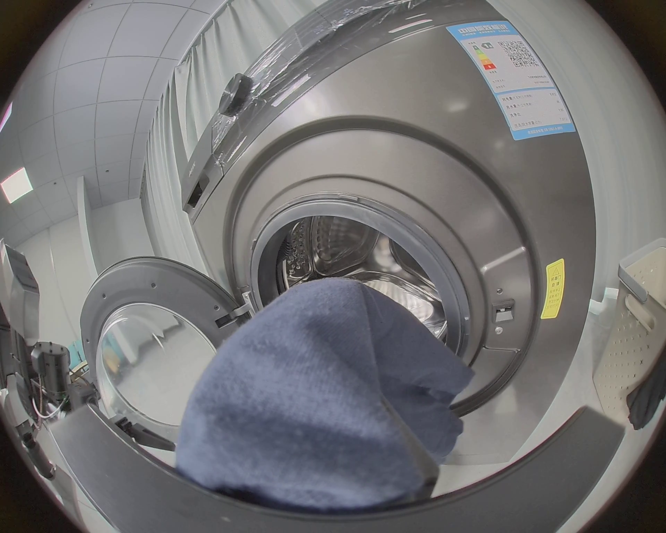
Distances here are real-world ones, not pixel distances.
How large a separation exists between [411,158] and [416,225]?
0.183ft

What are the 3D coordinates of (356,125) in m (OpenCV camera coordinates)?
(0.020, -0.122, 0.130)

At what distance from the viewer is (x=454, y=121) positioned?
93 millimetres

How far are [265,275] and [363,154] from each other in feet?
0.791

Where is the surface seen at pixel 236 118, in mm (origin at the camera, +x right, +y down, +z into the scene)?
(-124, -188, 170)

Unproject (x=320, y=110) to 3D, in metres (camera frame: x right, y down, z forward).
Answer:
(-0.013, -0.144, 0.134)

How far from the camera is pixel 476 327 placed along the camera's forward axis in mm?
142

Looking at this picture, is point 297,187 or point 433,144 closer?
point 433,144

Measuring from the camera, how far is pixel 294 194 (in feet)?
0.640

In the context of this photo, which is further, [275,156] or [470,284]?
[275,156]

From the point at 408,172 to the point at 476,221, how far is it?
0.220 feet

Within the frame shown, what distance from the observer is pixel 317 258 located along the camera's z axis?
59.8cm

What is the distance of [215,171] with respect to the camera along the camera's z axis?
23.3 cm

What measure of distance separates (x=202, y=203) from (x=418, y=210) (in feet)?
1.204

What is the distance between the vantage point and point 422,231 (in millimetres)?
141

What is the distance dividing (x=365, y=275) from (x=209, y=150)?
18.53 inches

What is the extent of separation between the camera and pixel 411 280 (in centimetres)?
45.3

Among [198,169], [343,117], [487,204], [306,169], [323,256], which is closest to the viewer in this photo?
[487,204]

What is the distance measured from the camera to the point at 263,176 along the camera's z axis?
0.206 metres

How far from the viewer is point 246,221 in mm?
255

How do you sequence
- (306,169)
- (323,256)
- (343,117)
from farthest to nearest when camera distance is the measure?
(323,256) → (306,169) → (343,117)

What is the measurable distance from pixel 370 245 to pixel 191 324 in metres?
0.449

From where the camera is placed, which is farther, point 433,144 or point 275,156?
point 275,156
